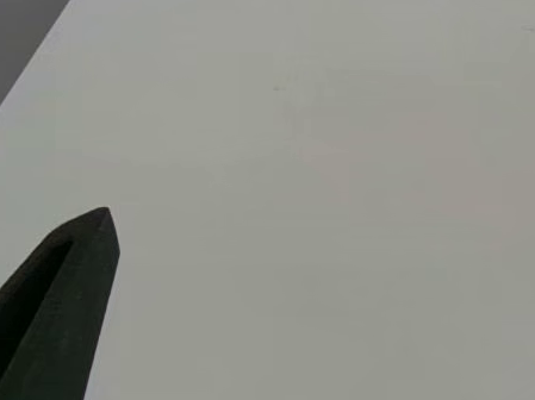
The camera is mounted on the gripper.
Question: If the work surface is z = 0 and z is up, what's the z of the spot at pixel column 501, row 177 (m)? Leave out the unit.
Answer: 0.00

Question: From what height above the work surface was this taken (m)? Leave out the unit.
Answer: 0.27

